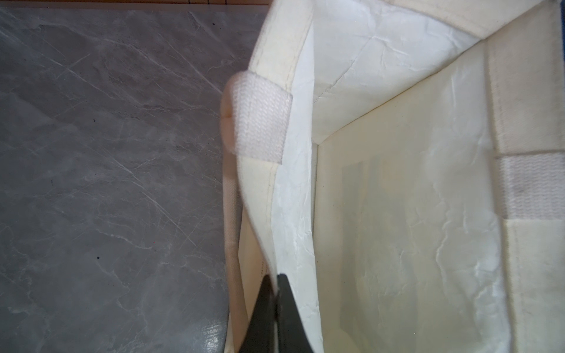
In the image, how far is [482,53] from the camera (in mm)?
134

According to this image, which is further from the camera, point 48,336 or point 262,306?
point 48,336

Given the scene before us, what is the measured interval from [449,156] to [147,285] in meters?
0.405

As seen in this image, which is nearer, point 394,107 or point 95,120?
point 394,107

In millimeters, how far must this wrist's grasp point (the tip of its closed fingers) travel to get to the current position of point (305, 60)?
106

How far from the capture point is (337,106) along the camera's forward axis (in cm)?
23.1

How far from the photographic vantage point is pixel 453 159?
161 millimetres

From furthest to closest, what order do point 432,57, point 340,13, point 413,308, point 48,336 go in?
point 48,336, point 413,308, point 432,57, point 340,13

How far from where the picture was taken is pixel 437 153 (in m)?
0.172

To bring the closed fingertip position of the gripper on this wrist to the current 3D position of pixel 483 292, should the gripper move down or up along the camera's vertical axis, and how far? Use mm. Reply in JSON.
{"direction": "down", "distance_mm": 32}

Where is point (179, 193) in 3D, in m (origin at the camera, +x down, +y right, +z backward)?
(0.031, -0.162, -0.326)

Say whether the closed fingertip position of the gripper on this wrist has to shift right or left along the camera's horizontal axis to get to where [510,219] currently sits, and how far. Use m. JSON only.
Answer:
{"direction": "right", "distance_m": 0.157}

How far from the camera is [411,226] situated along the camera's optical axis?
0.198m

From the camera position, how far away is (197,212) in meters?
0.327

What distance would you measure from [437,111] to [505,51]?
0.156 feet

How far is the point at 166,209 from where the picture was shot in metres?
0.319

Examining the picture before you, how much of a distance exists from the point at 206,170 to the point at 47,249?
0.794 ft

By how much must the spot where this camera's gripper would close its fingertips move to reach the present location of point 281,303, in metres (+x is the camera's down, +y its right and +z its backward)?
(-0.005, 0.002, 0.021)

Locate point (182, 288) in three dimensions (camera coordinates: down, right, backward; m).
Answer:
(0.167, -0.148, -0.308)

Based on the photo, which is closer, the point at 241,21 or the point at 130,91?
the point at 130,91

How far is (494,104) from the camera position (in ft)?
0.433

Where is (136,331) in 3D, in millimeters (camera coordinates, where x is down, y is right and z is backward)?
(218, -206, -290)

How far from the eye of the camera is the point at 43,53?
319 millimetres

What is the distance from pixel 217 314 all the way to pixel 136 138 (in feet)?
0.973

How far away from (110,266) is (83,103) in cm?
24.7

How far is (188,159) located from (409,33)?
322 millimetres

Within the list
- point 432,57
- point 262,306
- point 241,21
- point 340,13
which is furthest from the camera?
point 241,21
